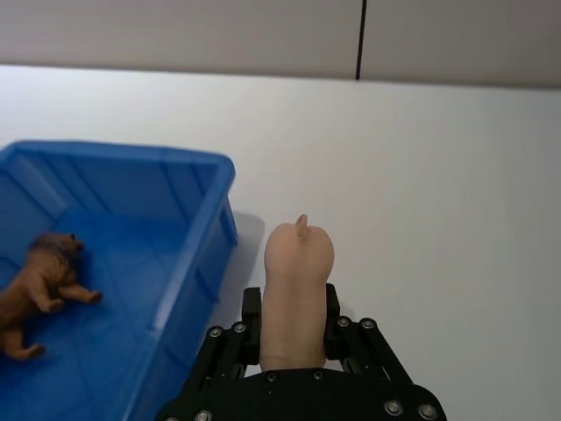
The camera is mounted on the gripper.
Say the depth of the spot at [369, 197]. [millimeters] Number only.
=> 286
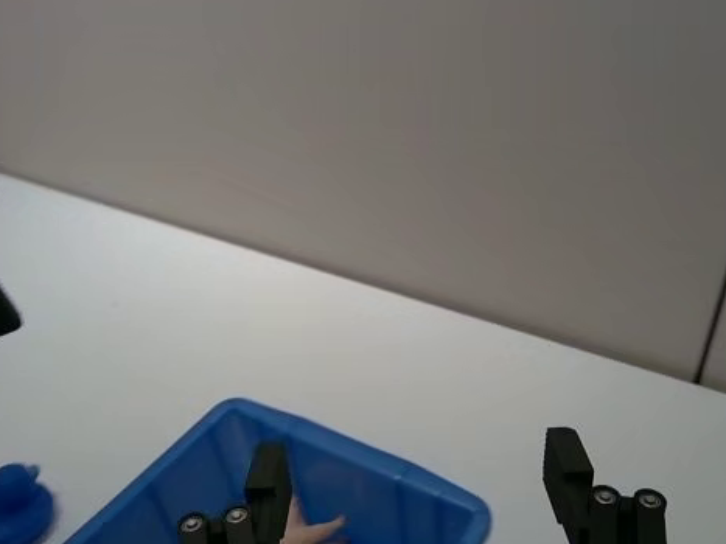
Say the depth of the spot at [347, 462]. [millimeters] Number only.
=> 328
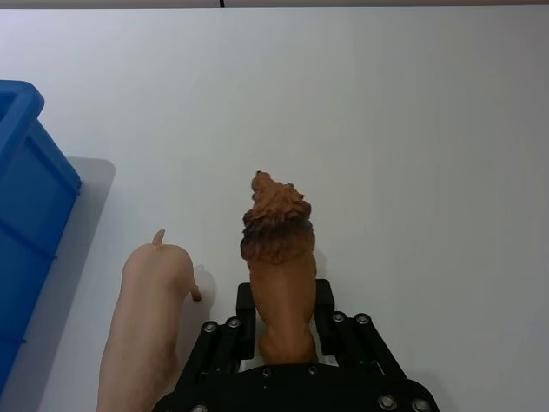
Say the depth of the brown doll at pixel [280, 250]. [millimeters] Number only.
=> 144
